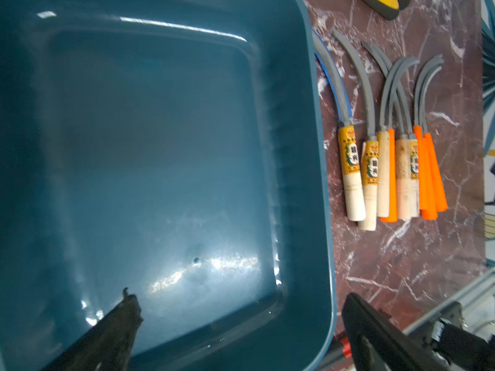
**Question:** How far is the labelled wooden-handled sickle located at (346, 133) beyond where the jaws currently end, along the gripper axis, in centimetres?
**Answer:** Roughly 23.2 cm ahead of the tips.

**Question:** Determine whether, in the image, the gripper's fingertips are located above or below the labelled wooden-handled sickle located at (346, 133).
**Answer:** In the image, the gripper's fingertips are below the labelled wooden-handled sickle located at (346, 133).

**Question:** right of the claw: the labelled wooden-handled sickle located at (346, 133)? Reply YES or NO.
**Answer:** YES

